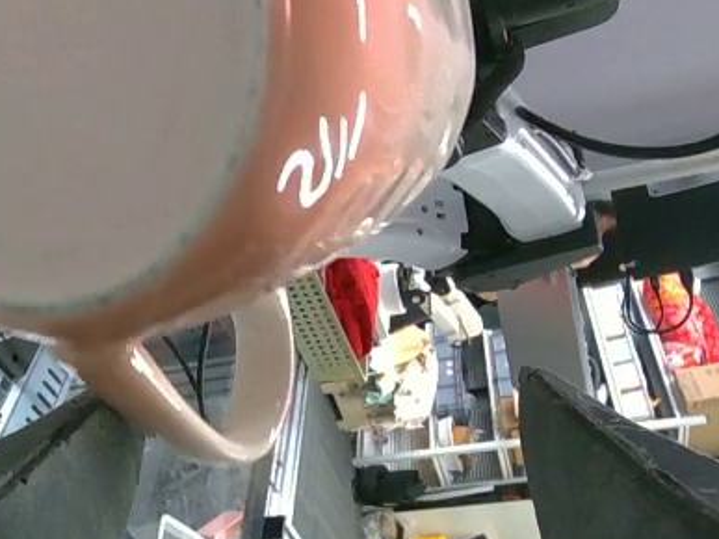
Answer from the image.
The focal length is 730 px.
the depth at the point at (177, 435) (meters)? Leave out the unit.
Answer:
0.123
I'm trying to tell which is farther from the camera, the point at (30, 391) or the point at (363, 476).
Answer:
point at (363, 476)
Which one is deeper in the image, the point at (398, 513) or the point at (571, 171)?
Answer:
point at (398, 513)
